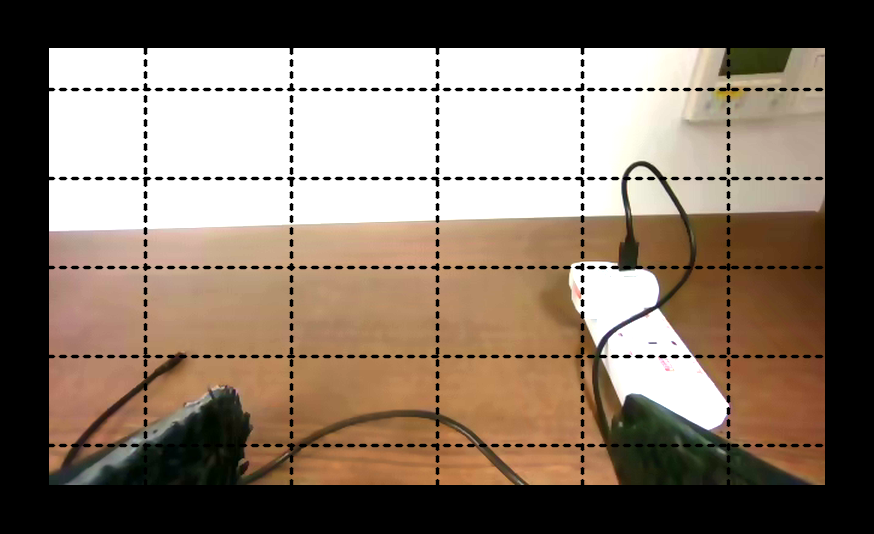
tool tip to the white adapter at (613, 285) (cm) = 29.3
